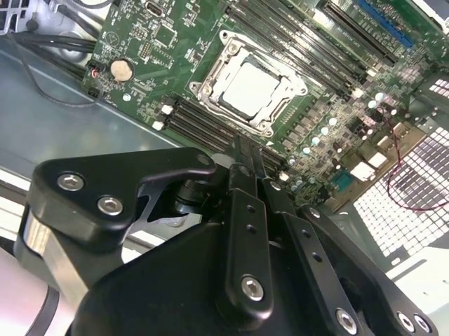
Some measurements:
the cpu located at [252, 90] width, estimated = 4 cm.
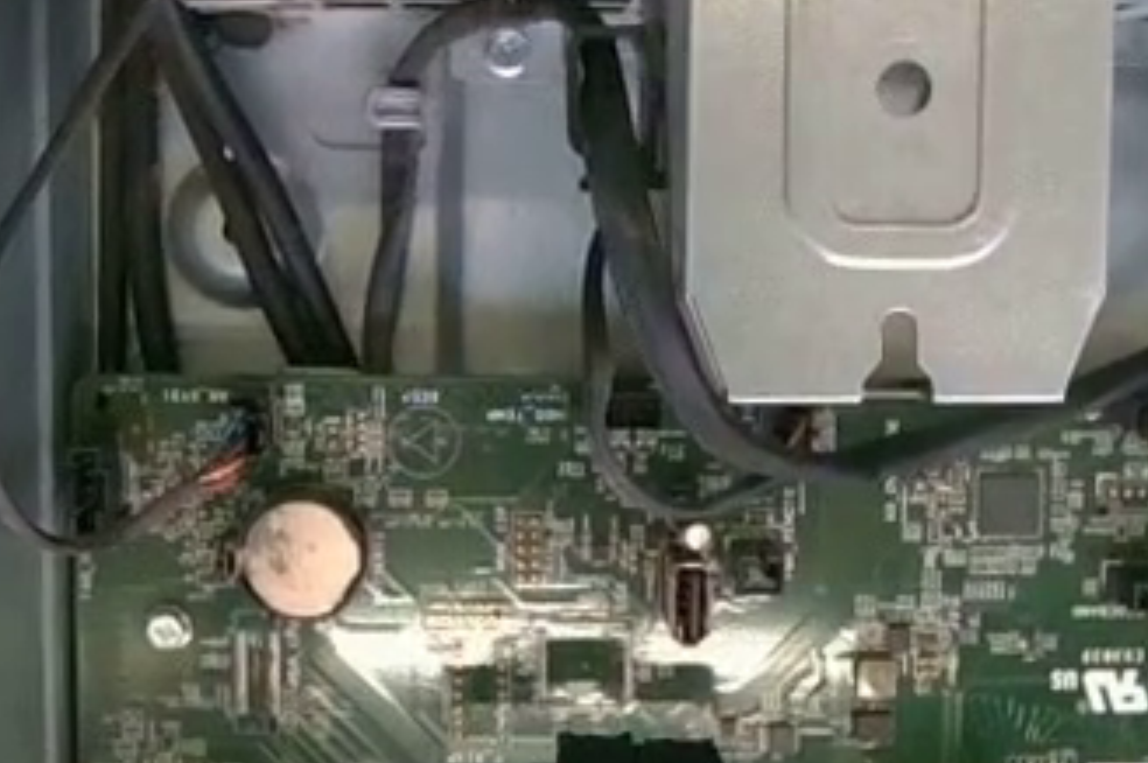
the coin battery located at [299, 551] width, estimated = 2 cm.
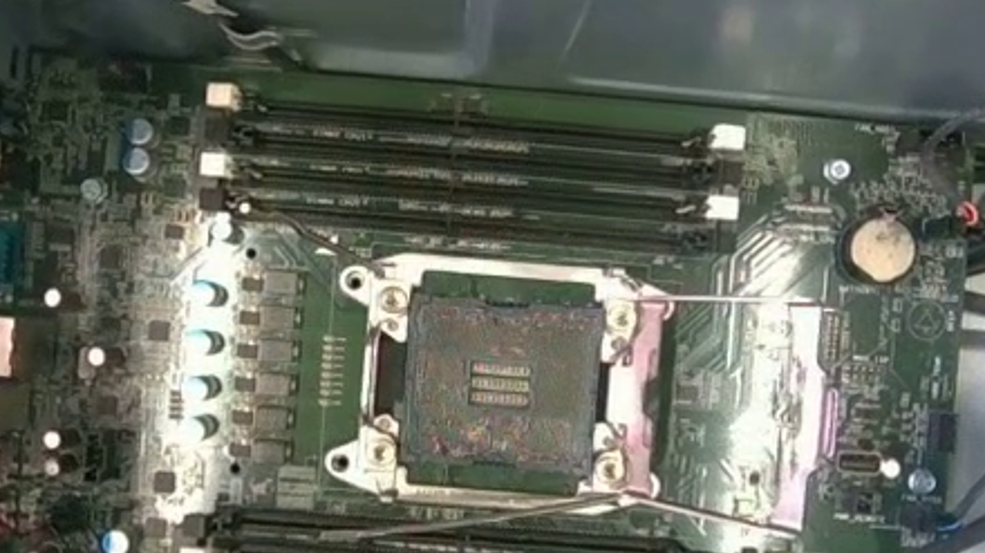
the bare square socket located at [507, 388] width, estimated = 9 cm.
